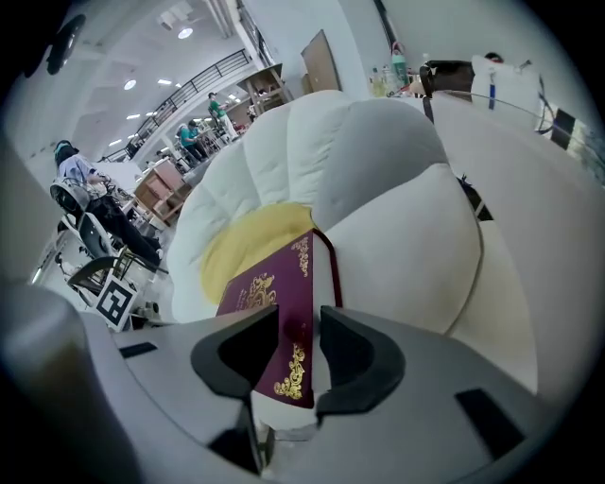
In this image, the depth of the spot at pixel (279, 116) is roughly forty-two centimetres.
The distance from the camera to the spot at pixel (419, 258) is twelve centimetres.
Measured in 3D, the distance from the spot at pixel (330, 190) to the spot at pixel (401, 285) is twenty-four centimetres.
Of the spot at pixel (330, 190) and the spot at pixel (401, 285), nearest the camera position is the spot at pixel (401, 285).
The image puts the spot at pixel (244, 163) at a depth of fifty-two centimetres.
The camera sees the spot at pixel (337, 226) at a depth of twenty-four centimetres.
